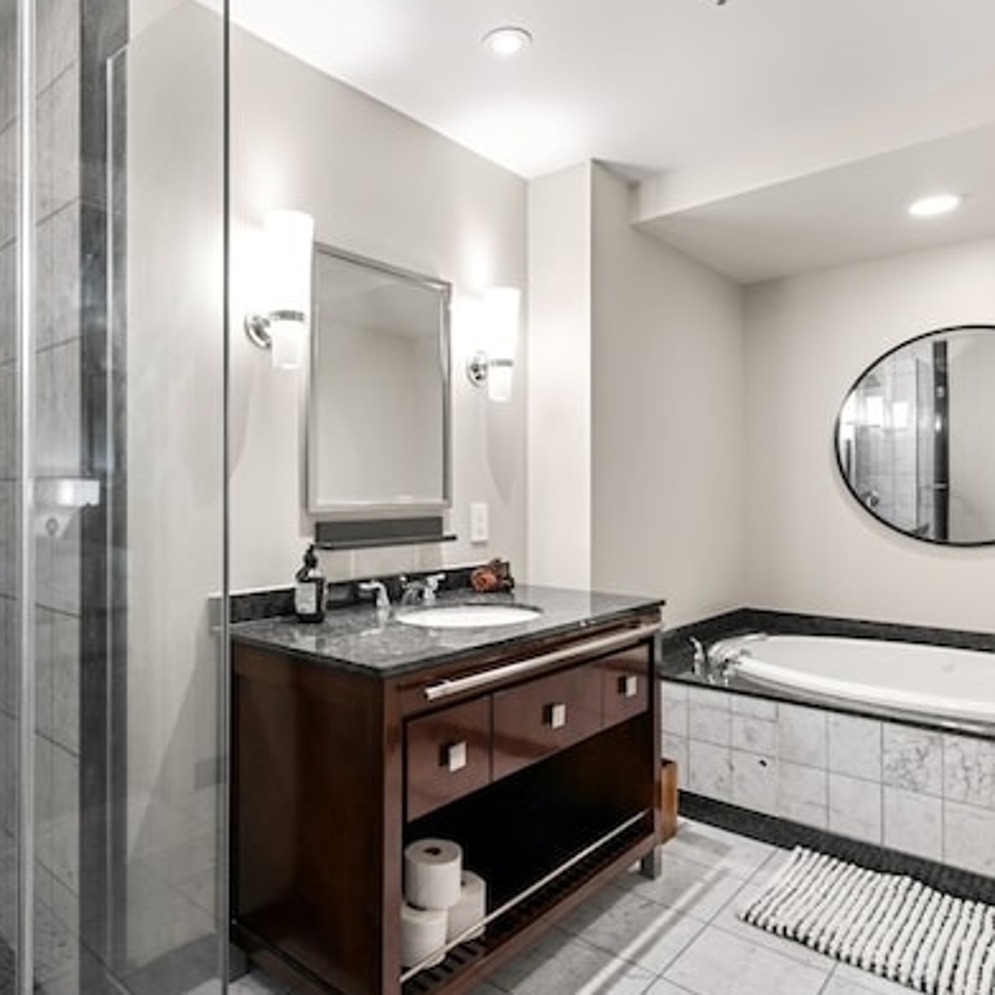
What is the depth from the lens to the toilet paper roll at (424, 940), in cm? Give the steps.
Edge pixels: (407, 903), (407, 969)
Real size parallel to the image plane ≈ 14.3 cm
Size in the image = 969 - 903 = 66 px
Focal length ≈ 740 px
Distance from the camera = focal length · real size / size in the image = 740 · 14.3 / 66 = 160.3 cm
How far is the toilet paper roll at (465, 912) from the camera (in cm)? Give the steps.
Edge pixels: (468, 871), (466, 941)
Real size parallel to the image plane ≈ 16.5 cm
Size in the image = √((468 - 466)² + (941 - 871)²) = 70 px
Distance from the camera = focal length · real size / size in the image = 740 · 16.5 / 70 = 174.4 cm
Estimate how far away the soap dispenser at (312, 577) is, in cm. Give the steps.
Edge pixels: (310, 543), (310, 622)
Real size parallel to the image plane ≈ 20.0 cm
Size in the image = 622 - 543 = 79 px
Distance from the camera = focal length · real size / size in the image = 740 · 20.0 / 79 = 187.3 cm
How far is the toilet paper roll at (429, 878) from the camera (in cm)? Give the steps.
Edge pixels: (432, 837), (432, 911)
Real size parallel to the image plane ≈ 16.5 cm
Size in the image = 911 - 837 = 74 px
Distance from the camera = focal length · real size / size in the image = 740 · 16.5 / 74 = 165.0 cm
